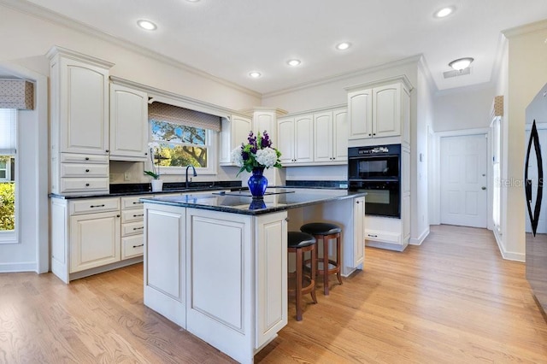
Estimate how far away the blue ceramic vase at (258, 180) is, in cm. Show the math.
Opposite edges: (263, 167), (253, 197)
Actual span: about 27.0 cm
Apparent span = sqrt((263 - 253)^2 + (197 - 167)^2) = 32 px
Focal length: about 260 px
Distance from the camera = focal length * actual span / apparent span = 260 * 27.0 / 32 = 219.4 cm
